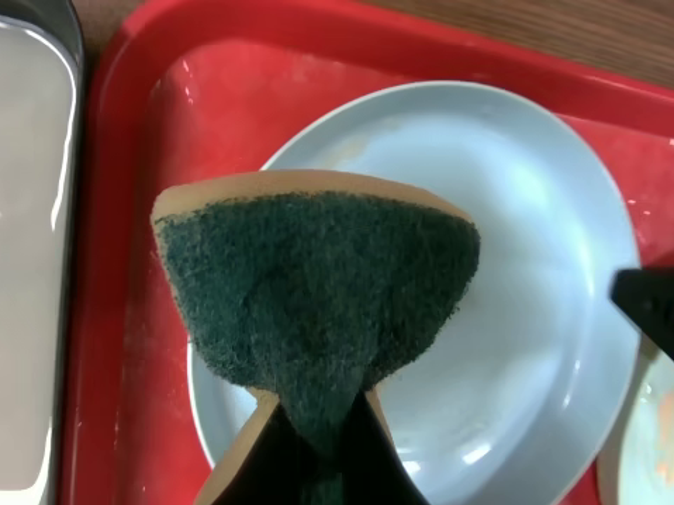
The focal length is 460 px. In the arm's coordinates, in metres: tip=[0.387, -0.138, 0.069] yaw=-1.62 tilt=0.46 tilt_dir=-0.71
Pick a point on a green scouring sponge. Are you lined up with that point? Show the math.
Green scouring sponge: pixel (320, 259)
Spot straight below the gripper: (261, 325)
Offset right in the image ≈ -0.006 m (as if seen from straight overhead; perspective puts the point's pixel right of the landing spot)
Offset up in the image ≈ 0.035 m
Image right, in the arm's axes = (cos(yaw), sin(yaw)) = (cos(-1.62), sin(-1.62)) = (-0.049, -0.999)
Image up, in the arm's axes = (-sin(yaw), cos(yaw)) = (0.999, -0.049)
Move = offset right * image right + offset up * image up = -0.006 * (-0.049, -0.999) + 0.035 * (0.999, -0.049) = (0.035, 0.004) m
Goal = tip + move = (0.387, -0.138) + (0.035, 0.004) = (0.422, -0.134) m
Distance to move = sqrt(0.035^2 + 0.004^2) = 0.035 m
Lined up (within 0.02 m)? 0.035 >= 0.02, so no
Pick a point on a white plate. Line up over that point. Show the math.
White plate: pixel (504, 401)
Spot straight below the gripper: (261, 325)
Offset right in the image ≈ 0.109 m
Offset up in the image ≈ -0.043 m
Image right, in the arm's axes = (cos(yaw), sin(yaw)) = (cos(-1.62), sin(-1.62)) = (-0.049, -0.999)
Image up, in the arm's axes = (-sin(yaw), cos(yaw)) = (0.999, -0.049)
Move = offset right * image right + offset up * image up = 0.109 * (-0.049, -0.999) + (-0.043) * (0.999, -0.049) = (-0.048, -0.107) m
Goal = tip + move = (0.387, -0.138) + (-0.048, -0.107) = (0.339, -0.245) m
Distance to move = sqrt((-0.048)^2 + (-0.107)^2) = 0.117 m
Lined up to begin with (within 0.02 m)? 0.117 >= 0.02, so no
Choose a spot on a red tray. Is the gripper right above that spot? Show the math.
Red tray: pixel (223, 71)
Spot straight below the gripper: (261, 325)
Offset right in the image ≈ -0.013 m
Offset up in the image ≈ 0.089 m
Image right, in the arm's axes = (cos(yaw), sin(yaw)) = (cos(-1.62), sin(-1.62)) = (-0.049, -0.999)
Image up, in the arm's axes = (-sin(yaw), cos(yaw)) = (0.999, -0.049)
Move = offset right * image right + offset up * image up = -0.013 * (-0.049, -0.999) + 0.089 * (0.999, -0.049) = (0.090, 0.009) m
Goal = tip + move = (0.387, -0.138) + (0.090, 0.009) = (0.477, -0.129) m
Distance to move = sqrt(0.090^2 + 0.009^2) = 0.090 m
Lined up (within 0.02 m)? 0.090 >= 0.02, so no
